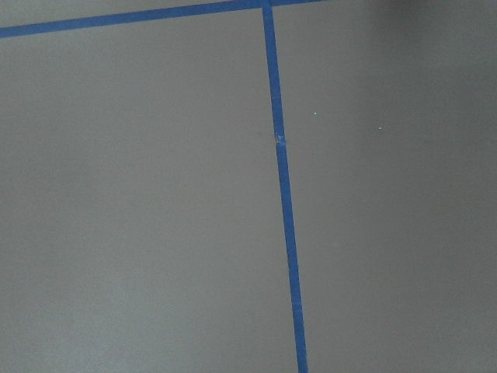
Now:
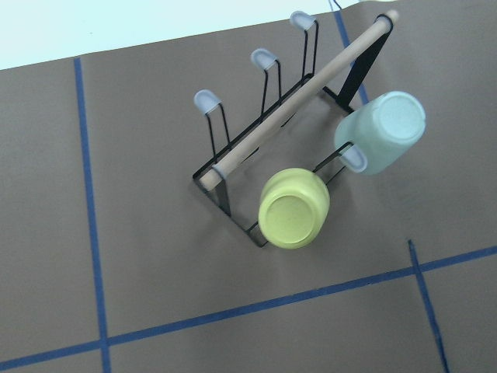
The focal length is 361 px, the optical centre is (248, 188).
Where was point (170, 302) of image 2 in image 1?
out of view
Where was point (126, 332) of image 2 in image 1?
out of view
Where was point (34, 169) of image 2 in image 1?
out of view
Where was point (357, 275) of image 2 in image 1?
out of view
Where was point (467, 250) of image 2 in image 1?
out of view
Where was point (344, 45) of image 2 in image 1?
out of view
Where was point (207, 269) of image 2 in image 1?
out of view
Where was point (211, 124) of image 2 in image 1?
out of view
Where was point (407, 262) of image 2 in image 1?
out of view
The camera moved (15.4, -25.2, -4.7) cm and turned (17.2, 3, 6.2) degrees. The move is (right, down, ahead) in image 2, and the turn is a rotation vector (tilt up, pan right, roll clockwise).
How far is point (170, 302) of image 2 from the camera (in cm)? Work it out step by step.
Match in image 1: out of view, so can't triangulate
Depth by eye: about 45.4 cm
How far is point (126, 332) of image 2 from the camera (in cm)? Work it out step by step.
Match in image 1: out of view, so can't triangulate
Depth by eye: about 44.3 cm
